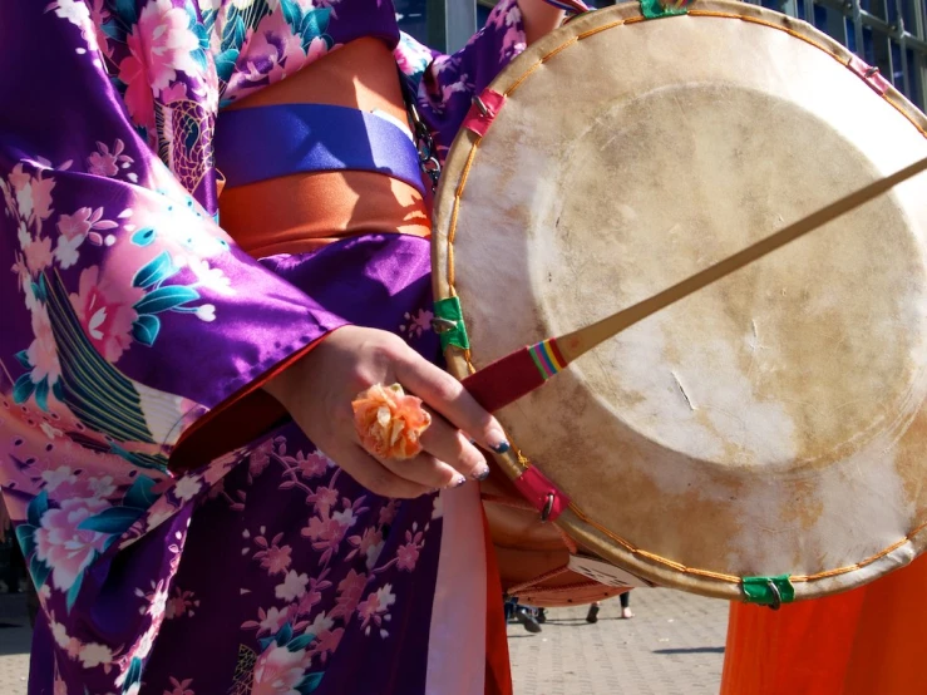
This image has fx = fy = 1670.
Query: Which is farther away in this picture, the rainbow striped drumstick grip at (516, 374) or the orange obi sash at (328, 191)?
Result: That's the orange obi sash.
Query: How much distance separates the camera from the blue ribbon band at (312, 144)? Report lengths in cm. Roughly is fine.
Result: 147 cm or so.
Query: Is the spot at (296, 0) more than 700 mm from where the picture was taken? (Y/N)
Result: Y
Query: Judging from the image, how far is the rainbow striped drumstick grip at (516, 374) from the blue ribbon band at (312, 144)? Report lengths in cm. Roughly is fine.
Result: Straight line: 37 cm.
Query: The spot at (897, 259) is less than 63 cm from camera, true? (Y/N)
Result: N
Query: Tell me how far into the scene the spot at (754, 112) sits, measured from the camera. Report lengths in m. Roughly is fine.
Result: 1.47 m or so.
